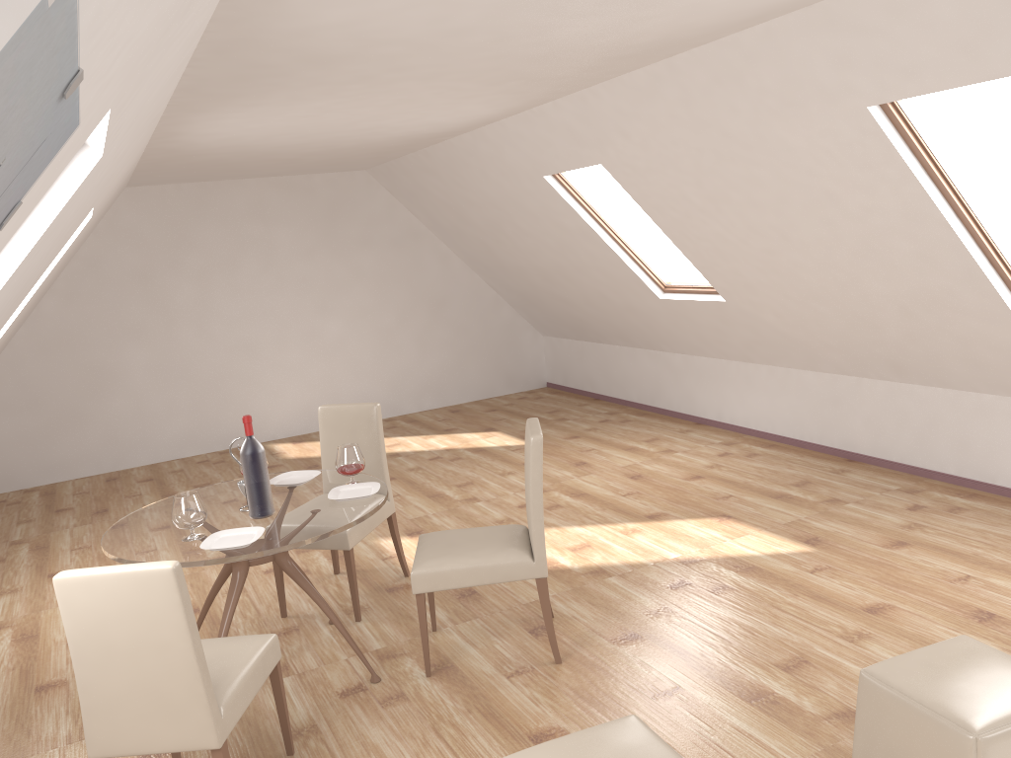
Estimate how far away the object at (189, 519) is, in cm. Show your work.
Edge pixels: (188, 491), (188, 541)
Physical size ≈ 20.0 cm
Size in the image = 541 - 491 = 50 px
Focal length ≈ 880 px
Distance from the camera = focal length × physical size / size in the image = 880 × 20.0 / 50 = 352.0 cm
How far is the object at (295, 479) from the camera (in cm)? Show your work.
Edge pixels: (270, 479), (318, 476)
Physical size ≈ 23.2 cm
Size in the image = √((318 - 270)² + (479 - 476)²) = 48 px
Distance from the camera = focal length × physical size / size in the image = 880 × 23.2 / 48 = 425.3 cm
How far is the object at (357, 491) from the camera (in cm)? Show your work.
Edge pixels: (328, 494), (380, 487)
Physical size ≈ 23.3 cm
Size in the image = √((380 - 328)² + (494 - 487)²) = 52 px
Distance from the camera = focal length × physical size / size in the image = 880 × 23.3 / 52 = 394.3 cm
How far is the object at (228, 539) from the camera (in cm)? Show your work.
Edge pixels: (201, 543), (264, 534)
Physical size ≈ 24.7 cm
Size in the image = √((264 - 201)² + (543 - 534)²) = 64 px
Distance from the camera = focal length × physical size / size in the image = 880 × 24.7 / 64 = 339.6 cm
